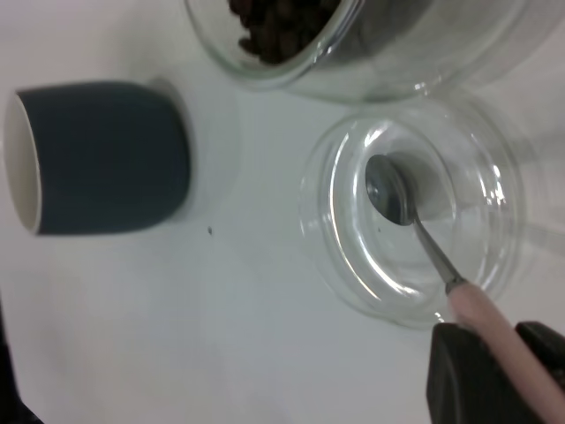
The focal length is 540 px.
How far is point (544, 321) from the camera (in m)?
0.170
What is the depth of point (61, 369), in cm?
62.7
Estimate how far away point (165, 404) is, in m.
0.407
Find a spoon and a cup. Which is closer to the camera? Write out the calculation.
Spoon: pixel (389, 187), depth ≈ 20.5 cm
Cup: pixel (97, 162), depth ≈ 28.4 cm
Depths: 20.5 < 28.4
Closer: spoon
